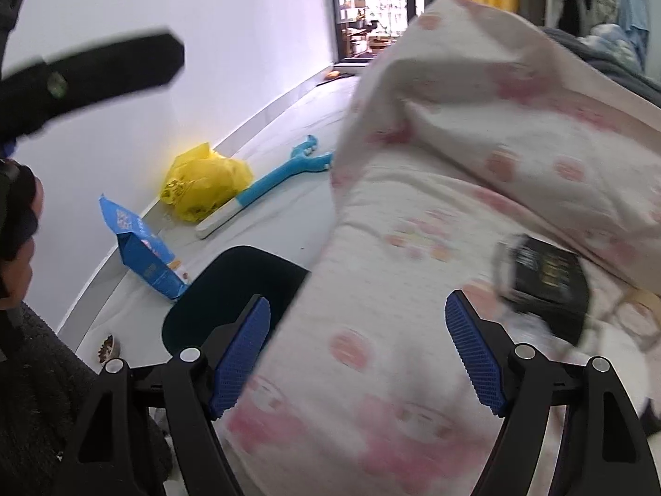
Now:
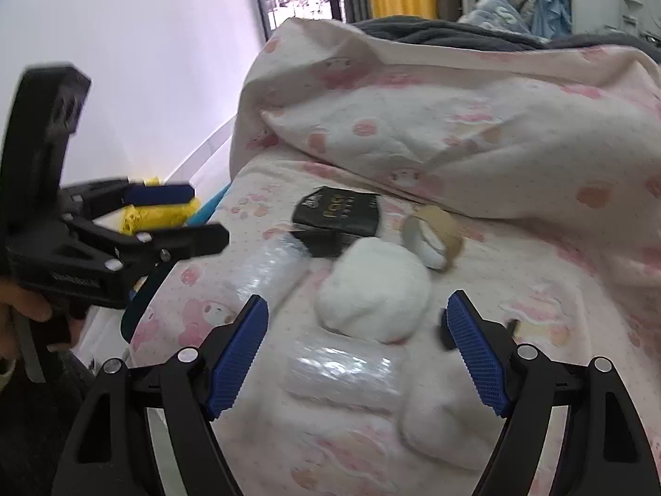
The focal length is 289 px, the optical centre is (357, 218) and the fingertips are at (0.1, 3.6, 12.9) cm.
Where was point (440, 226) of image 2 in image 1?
[658, 317]
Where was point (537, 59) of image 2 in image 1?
out of view
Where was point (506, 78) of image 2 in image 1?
out of view
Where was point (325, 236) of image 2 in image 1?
[550, 312]
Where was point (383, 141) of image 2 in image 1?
[590, 194]
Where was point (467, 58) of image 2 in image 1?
out of view
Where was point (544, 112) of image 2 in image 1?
out of view
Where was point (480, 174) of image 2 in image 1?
out of view
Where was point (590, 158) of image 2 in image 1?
out of view
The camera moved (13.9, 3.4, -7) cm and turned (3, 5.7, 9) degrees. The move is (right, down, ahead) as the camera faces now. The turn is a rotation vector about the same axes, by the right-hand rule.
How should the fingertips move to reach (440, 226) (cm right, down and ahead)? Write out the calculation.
Match in image 1: (658, 317)
Lens distortion: too large to triangulate
Depth ~ 18.2 cm
Right of the camera ~ 5.4 cm
Down from the camera ~ 0.5 cm
Offset = (right, down, depth) - fingertips = (5.4, 0.5, 18.2) - (0.1, 3.6, 12.9) = (5.3, -3.1, 5.3) cm
Between the fingers? no
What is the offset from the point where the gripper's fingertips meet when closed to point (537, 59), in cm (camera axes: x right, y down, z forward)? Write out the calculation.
Match in image 1: out of view, so can't triangulate
Depth ~ 18.6 cm
Right of the camera ~ 15.7 cm
Down from the camera ~ -13.7 cm
Offset = (right, down, depth) - fingertips = (15.7, -13.7, 18.6) - (0.1, 3.6, 12.9) = (15.6, -17.3, 5.7) cm
Between the fingers? no
